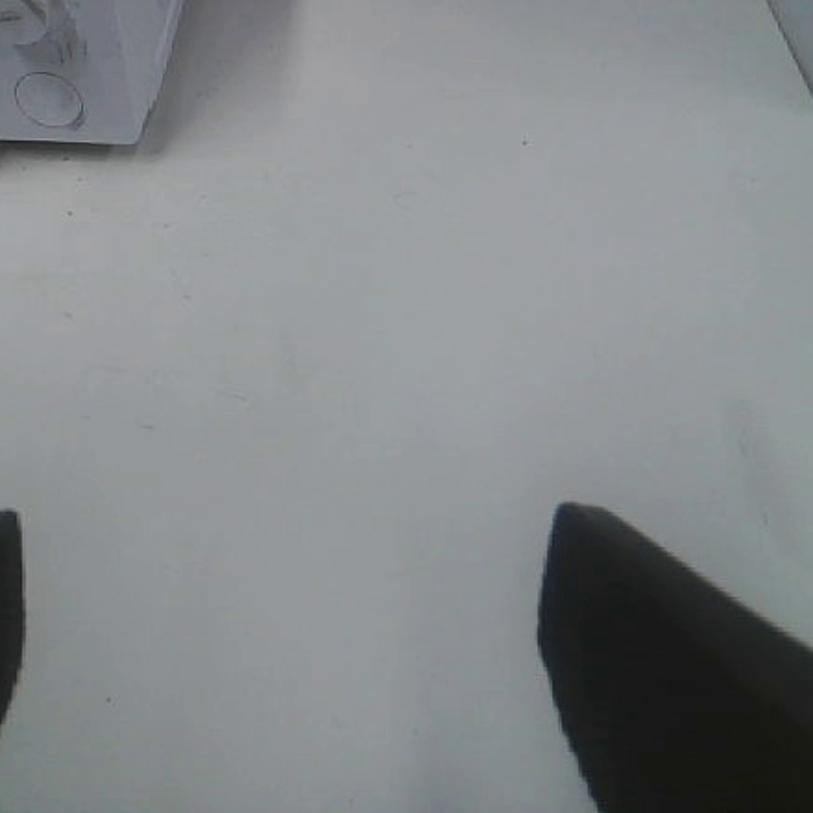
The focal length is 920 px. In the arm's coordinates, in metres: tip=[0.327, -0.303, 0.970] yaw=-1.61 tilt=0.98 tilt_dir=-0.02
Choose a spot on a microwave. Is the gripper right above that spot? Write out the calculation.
Microwave: pixel (89, 2)
Where the gripper would land: below the image
Offset right in the image: about -0.094 m
Offset up in the image: about 0.355 m
Image right, in the arm's axes = (cos(yaw), sin(yaw)) = (cos(-1.61), sin(-1.61)) = (-0.039, -0.999)
Image up, in the arm's axes = (-sin(yaw), cos(yaw)) = (0.999, -0.039)
Move = offset right * image right + offset up * image up = -0.094 * (-0.039, -0.999) + 0.355 * (0.999, -0.039) = (0.358, 0.080) m
Target = tip + move = (0.327, -0.303) + (0.358, 0.080) = (0.685, -0.223) m
Distance to move = sqrt(0.358^2 + 0.080^2) = 0.367 m
Lined up (within 0.02 m)? 0.367 >= 0.02, so no
